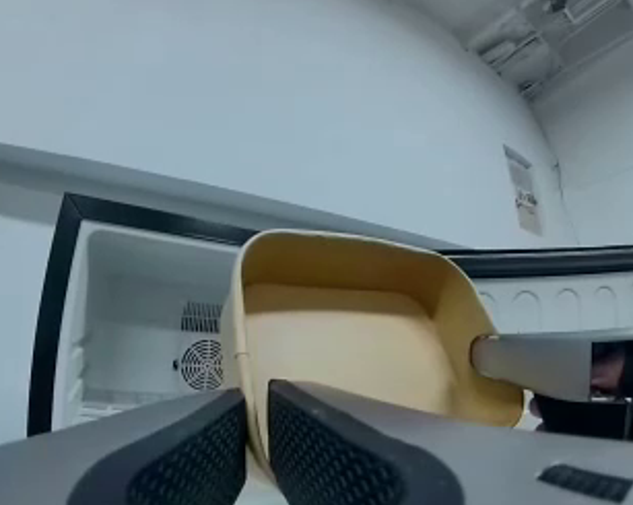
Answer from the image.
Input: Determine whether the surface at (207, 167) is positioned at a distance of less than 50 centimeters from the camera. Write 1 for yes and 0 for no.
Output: 0
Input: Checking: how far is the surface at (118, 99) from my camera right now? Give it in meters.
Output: The z-distance from the camera to the surface at (118, 99) is 0.697 meters.
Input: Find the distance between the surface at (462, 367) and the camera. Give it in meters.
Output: The camera is separated from the surface at (462, 367) by 0.185 meters.
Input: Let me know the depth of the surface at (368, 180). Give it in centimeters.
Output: The surface at (368, 180) has a depth from the camera of 112.7 centimeters.
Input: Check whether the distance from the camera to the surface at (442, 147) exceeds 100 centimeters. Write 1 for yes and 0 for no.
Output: 1
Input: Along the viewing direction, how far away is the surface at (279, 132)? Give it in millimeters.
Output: The estimated depth of the surface at (279, 132) from the camera is 960 millimeters.
